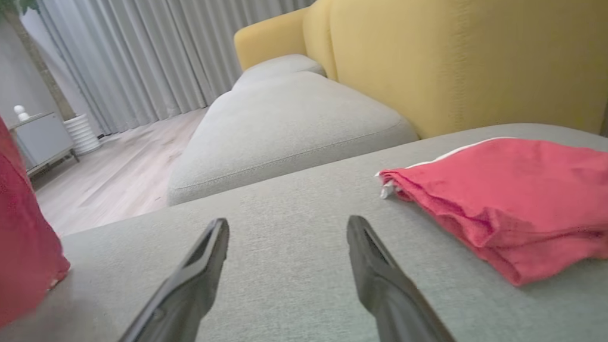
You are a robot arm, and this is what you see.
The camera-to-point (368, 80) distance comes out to 979 mm.
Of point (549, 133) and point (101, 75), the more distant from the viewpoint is point (101, 75).
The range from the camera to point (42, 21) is 3020 mm.
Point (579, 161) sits 244 mm from the camera.
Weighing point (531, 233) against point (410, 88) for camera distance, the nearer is point (531, 233).
